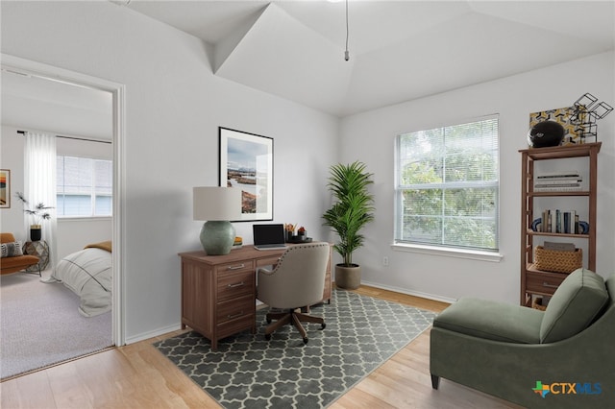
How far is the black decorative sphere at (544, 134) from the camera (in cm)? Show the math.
Endpoints: (528, 134), (565, 134)
Actual span ≈ 32.3 cm
Span in pixels = 565 − 528 = 37 px
Focal length ≈ 300 px
Distance from the camera = focal length × actual span ÷ span in pixels = 300 × 32.3 ÷ 37 = 261.9 cm
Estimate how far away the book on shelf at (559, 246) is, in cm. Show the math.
Endpoints: (542, 246), (576, 248)
Actual span ≈ 30.5 cm
Span in pixels = √((576 − 542)² + (248 − 246)²) = 34 px
Distance from the camera = focal length × actual span ÷ span in pixels = 300 × 30.5 ÷ 34 = 269.1 cm
